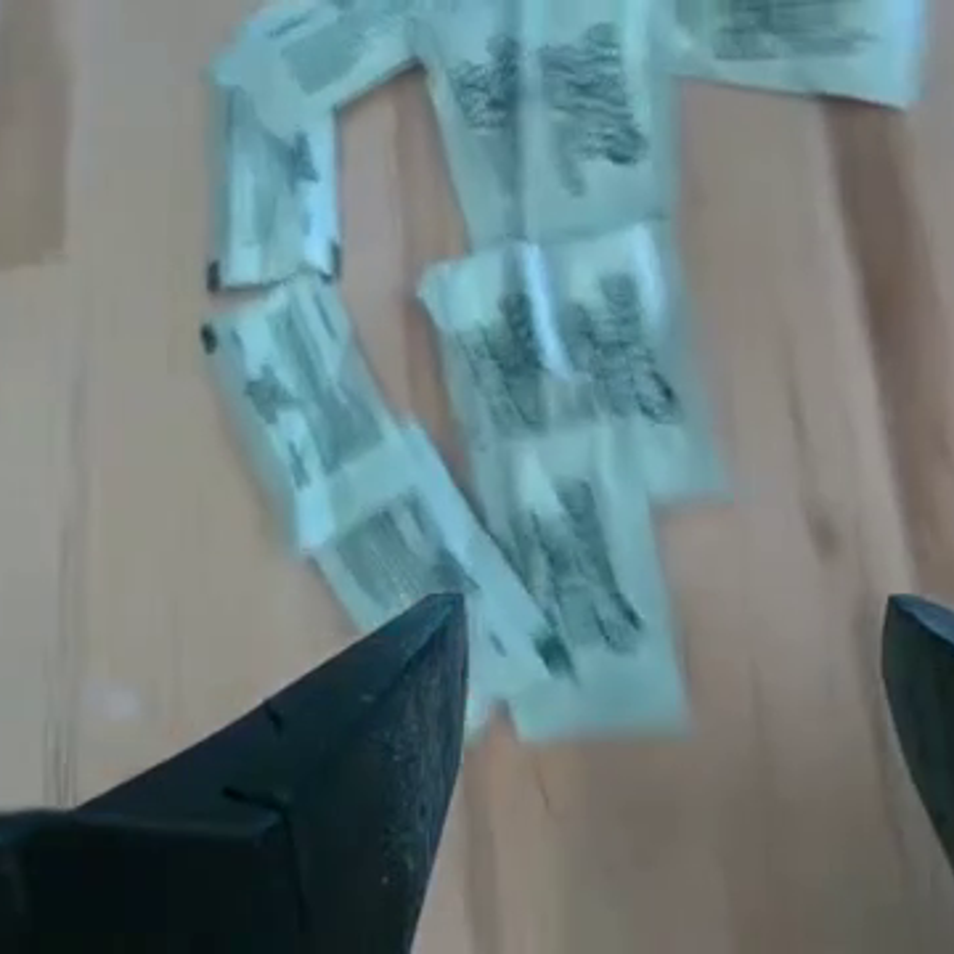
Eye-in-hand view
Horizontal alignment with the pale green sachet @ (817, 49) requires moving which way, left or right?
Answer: right
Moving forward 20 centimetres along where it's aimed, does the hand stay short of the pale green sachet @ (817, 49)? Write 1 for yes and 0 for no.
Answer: 0
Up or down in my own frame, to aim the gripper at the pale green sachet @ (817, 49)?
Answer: up
